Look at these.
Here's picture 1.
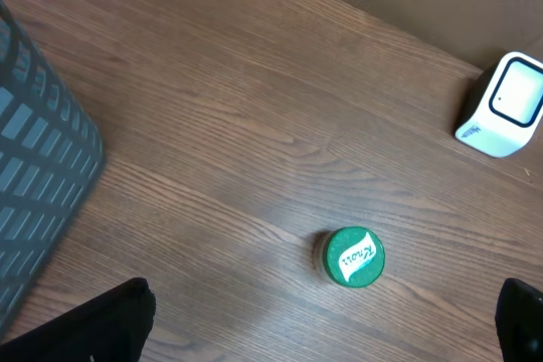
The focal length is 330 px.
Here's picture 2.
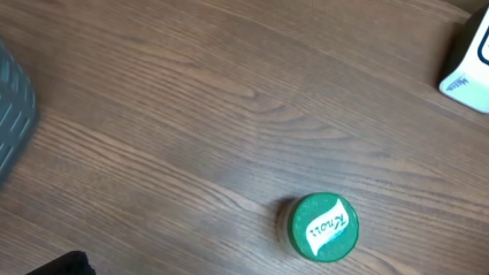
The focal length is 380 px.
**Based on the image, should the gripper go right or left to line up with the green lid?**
right

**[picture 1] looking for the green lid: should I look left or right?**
right

